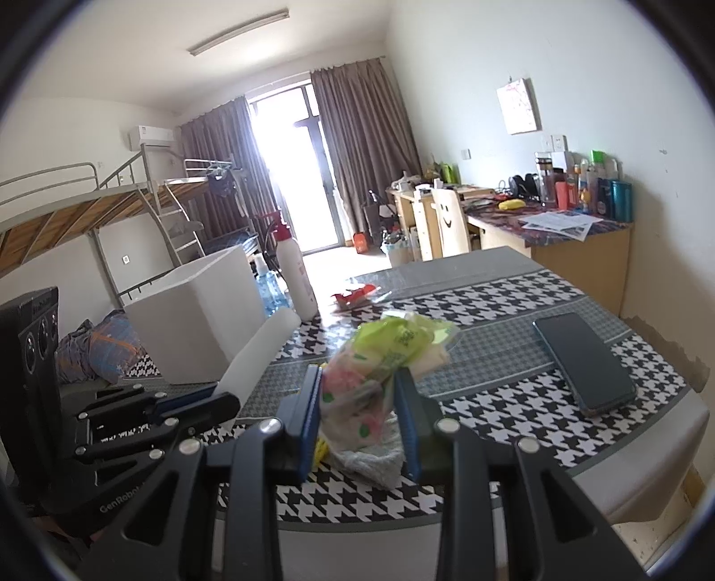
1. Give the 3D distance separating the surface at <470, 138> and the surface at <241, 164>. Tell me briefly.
Close to 3.07 m.
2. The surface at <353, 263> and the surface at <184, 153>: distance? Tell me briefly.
Around 3.23 m.
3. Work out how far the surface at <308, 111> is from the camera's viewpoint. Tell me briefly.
Looks like 3.19 m.
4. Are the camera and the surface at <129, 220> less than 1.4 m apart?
No
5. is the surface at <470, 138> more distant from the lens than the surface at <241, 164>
No
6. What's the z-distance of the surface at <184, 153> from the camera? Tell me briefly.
About 3.13 m from the camera.
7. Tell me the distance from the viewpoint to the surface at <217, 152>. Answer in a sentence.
It's 3.18 m away.
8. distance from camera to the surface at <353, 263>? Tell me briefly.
Roughly 3.19 m from the viewpoint.
